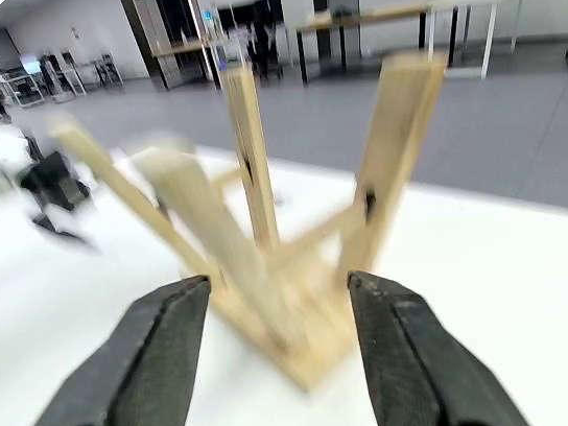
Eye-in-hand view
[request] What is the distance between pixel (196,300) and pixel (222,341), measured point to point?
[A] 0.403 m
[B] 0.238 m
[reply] B
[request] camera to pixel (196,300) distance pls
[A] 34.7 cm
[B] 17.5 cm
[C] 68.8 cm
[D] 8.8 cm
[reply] D
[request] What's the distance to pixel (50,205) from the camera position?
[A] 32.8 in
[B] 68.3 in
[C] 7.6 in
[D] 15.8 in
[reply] D
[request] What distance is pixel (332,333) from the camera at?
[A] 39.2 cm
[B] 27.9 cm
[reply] B
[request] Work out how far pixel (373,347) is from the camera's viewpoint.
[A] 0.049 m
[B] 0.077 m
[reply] B
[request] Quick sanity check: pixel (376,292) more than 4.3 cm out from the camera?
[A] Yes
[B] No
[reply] A
